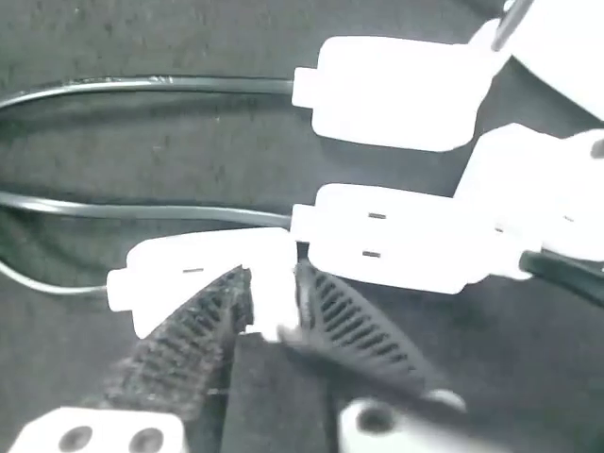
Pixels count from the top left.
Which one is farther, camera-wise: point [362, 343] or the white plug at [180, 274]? Of point [362, 343] and the white plug at [180, 274], the one with the larger depth is the white plug at [180, 274].
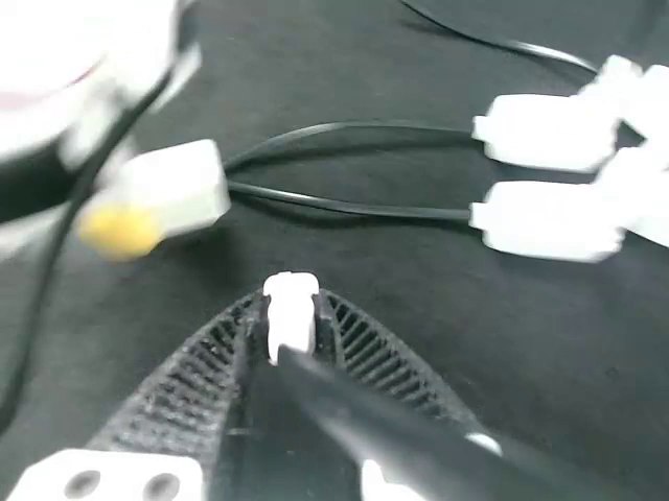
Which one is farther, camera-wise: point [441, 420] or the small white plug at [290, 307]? Of point [441, 420] and the small white plug at [290, 307], the one with the larger depth is the small white plug at [290, 307].
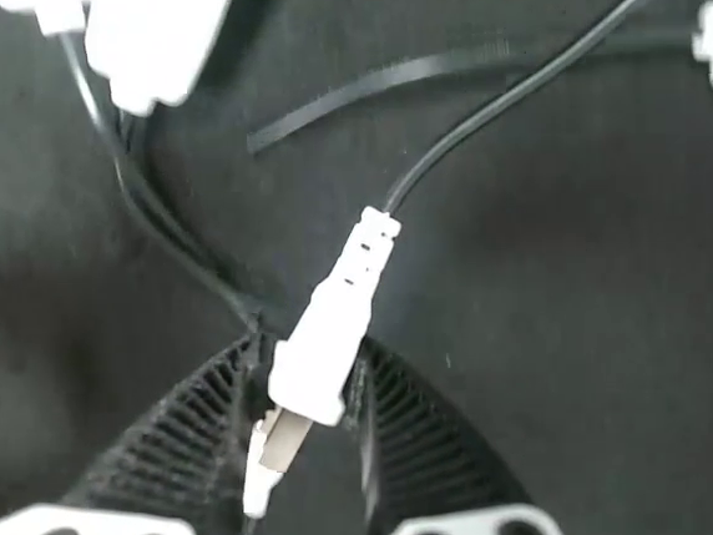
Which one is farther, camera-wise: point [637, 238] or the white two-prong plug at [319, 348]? Of point [637, 238] and the white two-prong plug at [319, 348], the one with the larger depth is point [637, 238].
